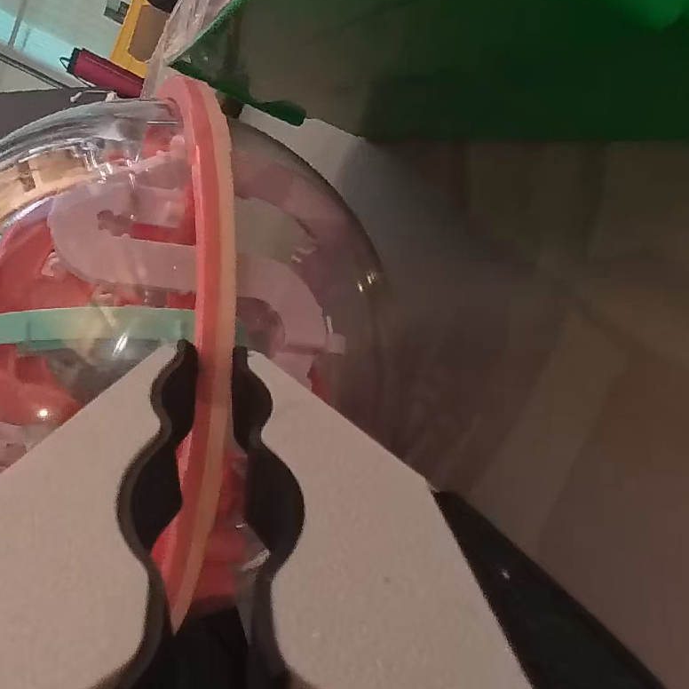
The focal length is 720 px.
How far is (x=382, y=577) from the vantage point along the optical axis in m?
0.081

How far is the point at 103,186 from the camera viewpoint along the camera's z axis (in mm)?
158

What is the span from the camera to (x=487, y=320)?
226 millimetres

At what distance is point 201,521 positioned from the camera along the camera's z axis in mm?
137

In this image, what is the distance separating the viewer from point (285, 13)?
177mm

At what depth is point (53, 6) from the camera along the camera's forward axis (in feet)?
15.665
